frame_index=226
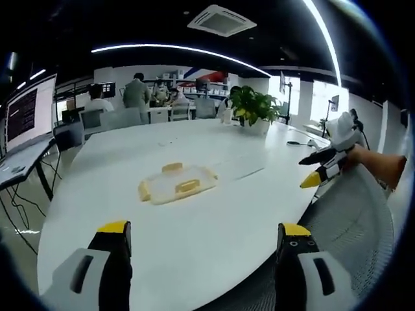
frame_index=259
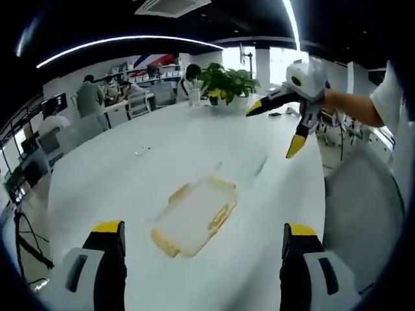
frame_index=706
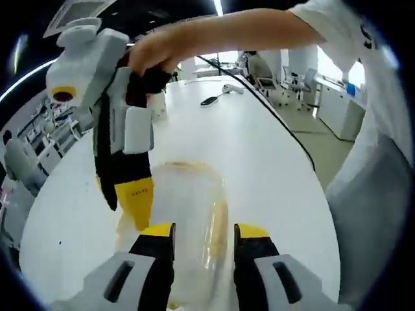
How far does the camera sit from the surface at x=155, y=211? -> Looks like 8.9in.
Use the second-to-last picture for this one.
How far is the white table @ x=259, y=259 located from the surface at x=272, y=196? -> 5.9in or so.
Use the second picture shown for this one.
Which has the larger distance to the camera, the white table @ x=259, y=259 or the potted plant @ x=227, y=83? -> The potted plant lies farther out.
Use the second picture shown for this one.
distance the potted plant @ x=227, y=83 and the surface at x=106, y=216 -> roughly 32.2in
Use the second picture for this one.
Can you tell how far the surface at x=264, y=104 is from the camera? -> About 10.5in from the camera.
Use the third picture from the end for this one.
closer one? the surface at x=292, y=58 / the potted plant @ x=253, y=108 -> It looks like the potted plant @ x=253, y=108 is nearer.
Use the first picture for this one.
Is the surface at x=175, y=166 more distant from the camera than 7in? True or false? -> True.
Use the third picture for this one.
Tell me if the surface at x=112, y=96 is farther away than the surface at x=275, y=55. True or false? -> False.
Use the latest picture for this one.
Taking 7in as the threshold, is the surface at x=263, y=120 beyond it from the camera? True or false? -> True.
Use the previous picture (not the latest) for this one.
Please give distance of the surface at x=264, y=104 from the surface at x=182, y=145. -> approx 12.8in
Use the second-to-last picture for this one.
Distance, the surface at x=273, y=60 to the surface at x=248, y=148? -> They're about 232.5in apart.
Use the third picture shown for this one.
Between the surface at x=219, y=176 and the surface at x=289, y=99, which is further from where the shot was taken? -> The surface at x=289, y=99 lies farther out.
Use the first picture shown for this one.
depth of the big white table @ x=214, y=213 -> I'd estimate 10.4in.
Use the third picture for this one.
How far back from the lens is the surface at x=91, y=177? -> It's about 13.0in away.
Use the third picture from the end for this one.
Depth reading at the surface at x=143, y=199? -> Approximately 11.1in.
